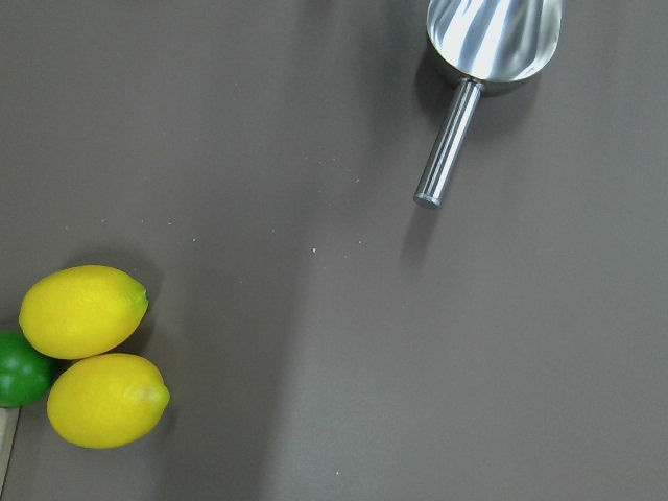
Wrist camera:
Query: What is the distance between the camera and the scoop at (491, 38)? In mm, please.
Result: 361 mm or so.
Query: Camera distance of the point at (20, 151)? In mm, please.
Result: The point at (20, 151) sits about 398 mm away.
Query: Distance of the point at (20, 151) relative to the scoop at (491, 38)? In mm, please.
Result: I get 387 mm.
